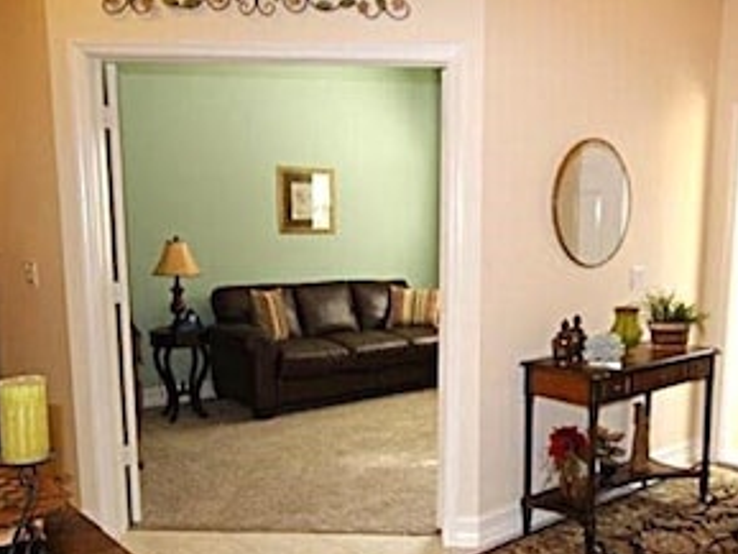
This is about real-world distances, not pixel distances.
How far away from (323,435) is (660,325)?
2.41m

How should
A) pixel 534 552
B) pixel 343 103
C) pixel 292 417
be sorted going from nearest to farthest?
pixel 534 552
pixel 292 417
pixel 343 103

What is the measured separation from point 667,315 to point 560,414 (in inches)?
28.2

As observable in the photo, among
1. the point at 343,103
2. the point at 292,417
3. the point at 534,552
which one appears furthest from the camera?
the point at 343,103

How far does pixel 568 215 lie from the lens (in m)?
3.57

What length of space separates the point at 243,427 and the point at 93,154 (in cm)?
247

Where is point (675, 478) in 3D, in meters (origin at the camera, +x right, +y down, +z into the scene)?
(1.55, 1.02, 3.67)

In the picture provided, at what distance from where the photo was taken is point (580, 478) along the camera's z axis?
10.8 feet

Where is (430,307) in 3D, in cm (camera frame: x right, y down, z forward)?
(56, 27, 668)

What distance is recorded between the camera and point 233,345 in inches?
231

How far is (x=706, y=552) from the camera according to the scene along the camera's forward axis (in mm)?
3083

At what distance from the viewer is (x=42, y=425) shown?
4.70 feet

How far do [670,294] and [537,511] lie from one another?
145 centimetres

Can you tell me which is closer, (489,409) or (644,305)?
(489,409)

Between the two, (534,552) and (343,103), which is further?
(343,103)

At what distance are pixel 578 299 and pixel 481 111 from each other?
42.2 inches

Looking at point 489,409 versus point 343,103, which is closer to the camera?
point 489,409

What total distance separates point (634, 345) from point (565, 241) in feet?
1.94

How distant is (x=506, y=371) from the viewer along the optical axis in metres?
3.41

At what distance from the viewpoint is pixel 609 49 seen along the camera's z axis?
3.67 metres

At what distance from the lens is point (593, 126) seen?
366cm

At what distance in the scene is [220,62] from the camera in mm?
3411

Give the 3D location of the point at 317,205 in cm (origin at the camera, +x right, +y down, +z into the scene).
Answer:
(-39, -59, 678)
